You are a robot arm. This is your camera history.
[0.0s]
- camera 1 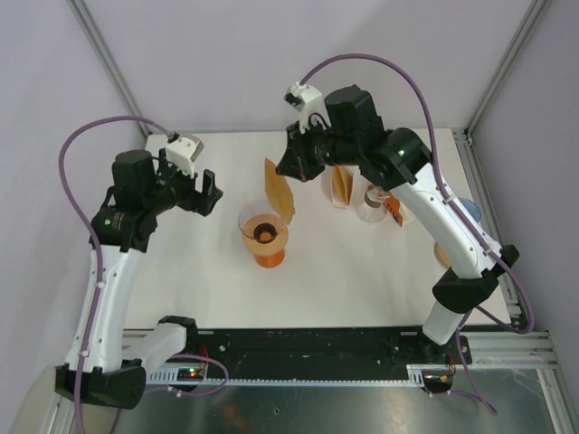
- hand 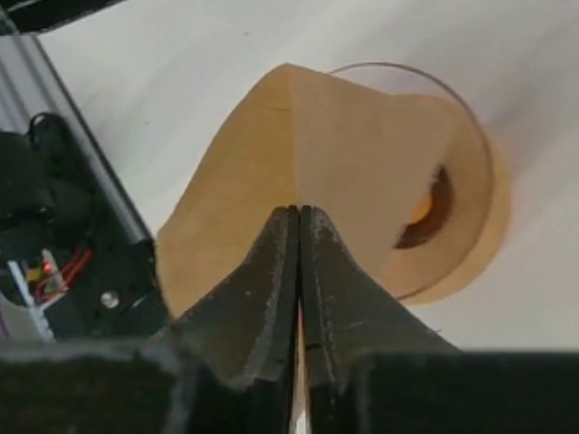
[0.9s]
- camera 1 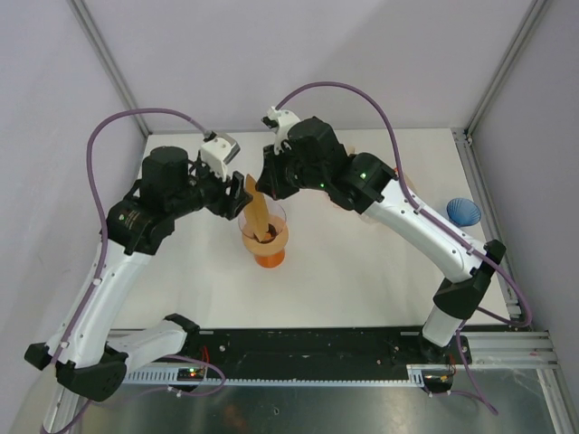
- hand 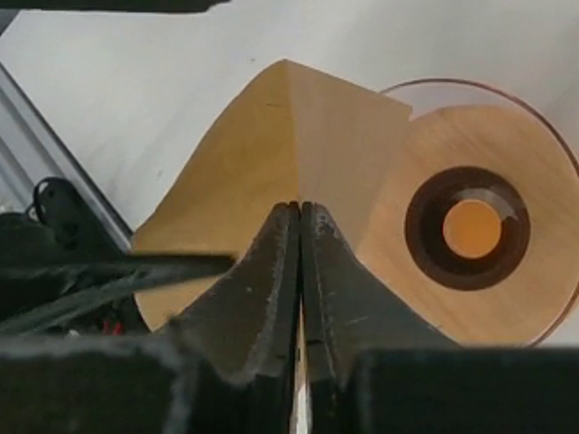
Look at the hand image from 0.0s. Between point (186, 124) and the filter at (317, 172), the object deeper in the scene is point (186, 124).
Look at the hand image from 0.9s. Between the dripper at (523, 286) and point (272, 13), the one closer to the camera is the dripper at (523, 286).
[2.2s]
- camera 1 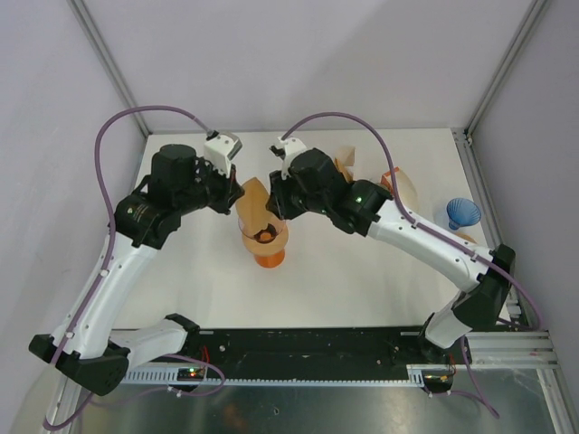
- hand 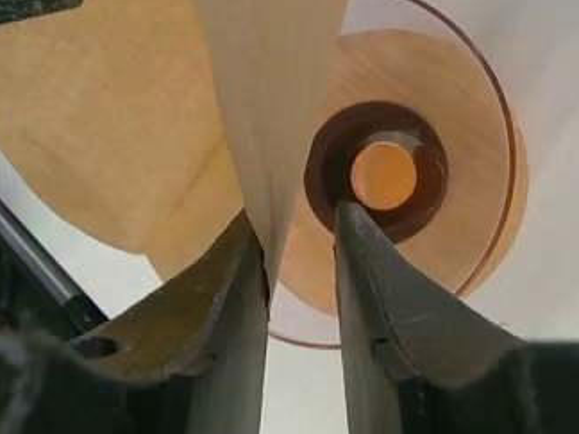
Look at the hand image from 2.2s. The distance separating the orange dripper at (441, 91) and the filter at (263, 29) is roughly 16.7 cm.
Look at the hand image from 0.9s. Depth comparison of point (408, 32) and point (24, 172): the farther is point (24, 172).
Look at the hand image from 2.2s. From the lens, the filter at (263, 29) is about 12.4 cm away.
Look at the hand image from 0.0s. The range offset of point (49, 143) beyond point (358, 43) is 9.0 cm.
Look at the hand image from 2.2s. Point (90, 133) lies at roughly 17.1 cm from the camera.
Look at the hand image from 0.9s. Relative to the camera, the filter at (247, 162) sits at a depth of 15.1 cm.
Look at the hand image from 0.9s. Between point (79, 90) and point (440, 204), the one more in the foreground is point (440, 204).
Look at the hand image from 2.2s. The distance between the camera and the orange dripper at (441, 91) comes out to 27.7 cm.
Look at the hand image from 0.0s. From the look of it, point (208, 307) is 9.2 cm from the camera.
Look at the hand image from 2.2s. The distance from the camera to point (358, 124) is 29.2 cm.
